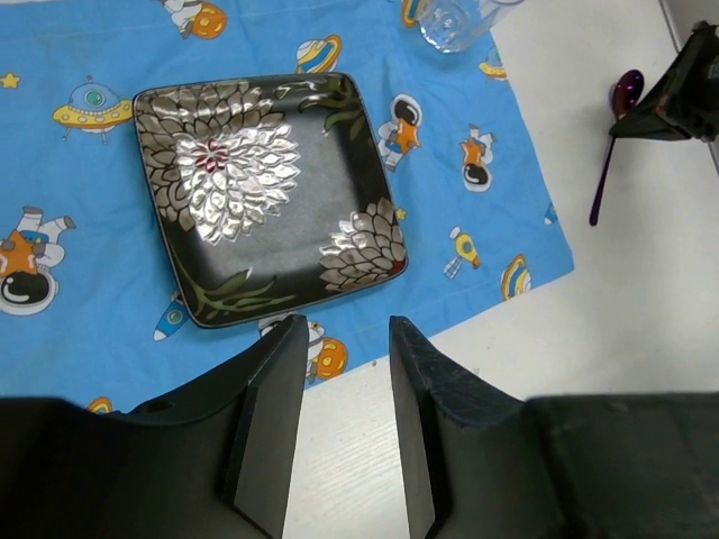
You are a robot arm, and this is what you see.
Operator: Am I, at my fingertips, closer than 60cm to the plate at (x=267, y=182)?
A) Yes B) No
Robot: A)
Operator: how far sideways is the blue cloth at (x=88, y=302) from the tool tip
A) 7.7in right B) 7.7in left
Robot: B)
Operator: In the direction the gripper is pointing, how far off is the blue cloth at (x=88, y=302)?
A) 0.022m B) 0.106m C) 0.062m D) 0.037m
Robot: B)
